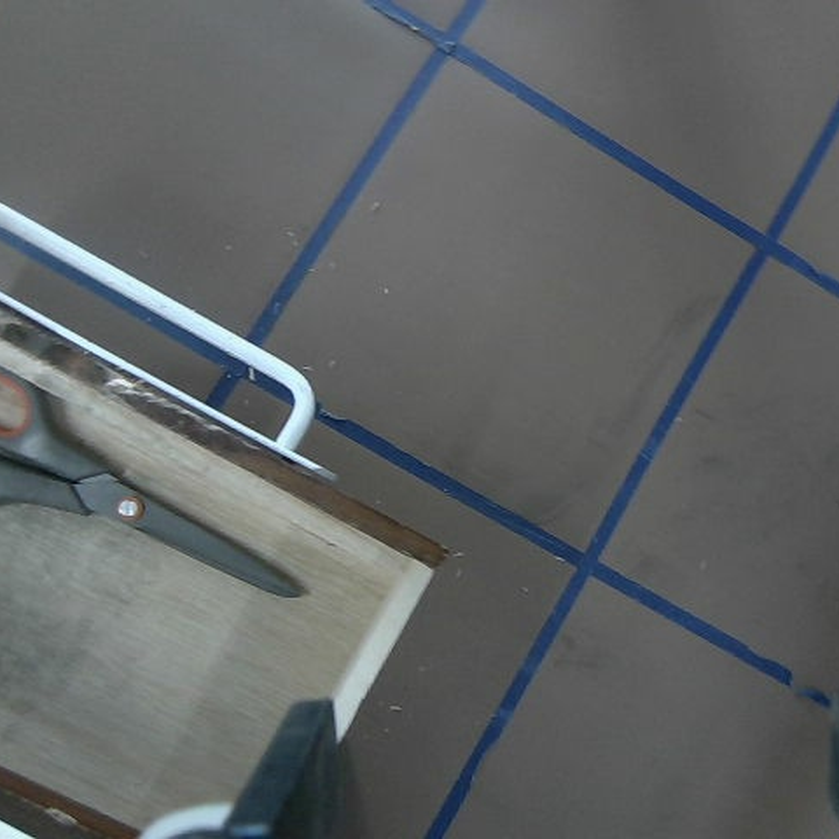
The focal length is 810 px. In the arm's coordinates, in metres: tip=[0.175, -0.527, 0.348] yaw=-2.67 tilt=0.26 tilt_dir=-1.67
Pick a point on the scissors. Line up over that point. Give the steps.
Scissors: pixel (11, 462)
Where the gripper would land: (465, 583)
Gap right in the image ≈ -0.198 m
Gap up in the image ≈ 0.066 m
Image right, in the arm's axes = (cos(yaw), sin(yaw)) = (cos(-2.67), sin(-2.67)) = (-0.891, -0.454)
Image up, in the arm's axes = (-sin(yaw), cos(yaw)) = (0.454, -0.891)
Move = gap right × image right + gap up × image up = -0.198 × (-0.891, -0.454) + 0.066 × (0.454, -0.891) = (0.206, 0.031) m
Goal = tip + move = (0.175, -0.527) + (0.206, 0.031) = (0.381, -0.496) m
Length of the move = √(0.206² + 0.031²) = 0.208 m
Lined up before the move (within 0.02 m)? 0.208 ≥ 0.02, so no
